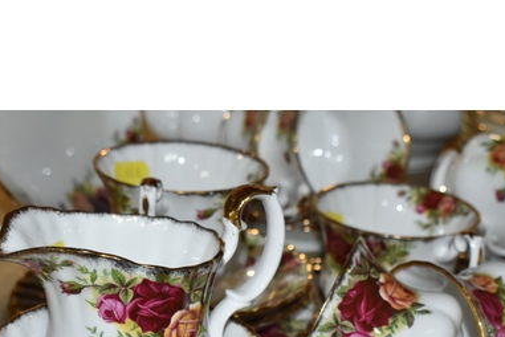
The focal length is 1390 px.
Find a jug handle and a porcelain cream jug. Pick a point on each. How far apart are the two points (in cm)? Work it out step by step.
Jug handle: pixel (265, 259), depth ≈ 61.3 cm
Porcelain cream jug: pixel (134, 305), depth ≈ 57.3 cm
Offset across the image ≈ 5.9 cm
Depth offset = 61.3 - 57.3 = 4.0 cm
Distance = √(offset across the image² + depth offset²) = √(5.9² + 4.0²) = 7.1 cm
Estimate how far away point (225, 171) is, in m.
0.76
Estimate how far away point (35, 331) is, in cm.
63.6
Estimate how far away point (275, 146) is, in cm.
87.8
